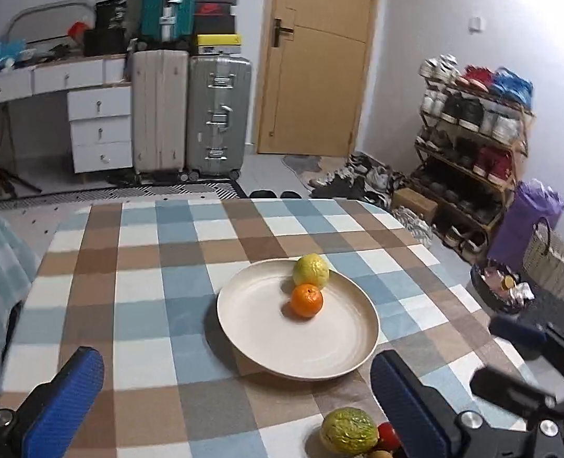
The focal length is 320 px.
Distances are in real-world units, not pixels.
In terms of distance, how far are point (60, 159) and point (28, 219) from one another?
0.705m

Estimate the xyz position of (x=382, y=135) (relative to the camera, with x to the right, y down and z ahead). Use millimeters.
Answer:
(839, -771, 2499)

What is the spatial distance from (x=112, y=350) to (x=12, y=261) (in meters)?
0.728

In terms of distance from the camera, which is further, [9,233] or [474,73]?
[474,73]

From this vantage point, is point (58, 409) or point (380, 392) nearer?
point (58, 409)

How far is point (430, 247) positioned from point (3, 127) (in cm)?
270.2

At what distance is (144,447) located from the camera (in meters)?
0.212

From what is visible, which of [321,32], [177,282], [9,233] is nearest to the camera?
[177,282]

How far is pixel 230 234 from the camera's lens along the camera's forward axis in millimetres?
537

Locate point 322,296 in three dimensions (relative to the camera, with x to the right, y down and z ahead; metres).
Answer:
(0.052, 0.083, 0.394)

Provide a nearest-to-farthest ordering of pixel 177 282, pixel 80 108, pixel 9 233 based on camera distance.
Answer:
pixel 177 282
pixel 9 233
pixel 80 108

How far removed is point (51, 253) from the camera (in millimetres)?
408

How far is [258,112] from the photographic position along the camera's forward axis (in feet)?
7.529

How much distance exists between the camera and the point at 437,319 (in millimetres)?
433

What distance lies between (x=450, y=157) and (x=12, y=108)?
2706 mm

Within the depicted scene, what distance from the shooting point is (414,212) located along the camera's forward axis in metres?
1.657

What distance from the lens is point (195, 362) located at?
12.13 inches

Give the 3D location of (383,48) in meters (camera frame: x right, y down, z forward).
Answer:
(0.894, -1.512, 2.296)

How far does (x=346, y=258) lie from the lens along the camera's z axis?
534 mm

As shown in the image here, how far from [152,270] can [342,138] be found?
8.254 ft

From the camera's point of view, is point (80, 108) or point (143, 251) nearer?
point (143, 251)

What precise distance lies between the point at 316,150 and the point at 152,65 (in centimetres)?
157.7

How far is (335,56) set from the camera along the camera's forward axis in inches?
89.22
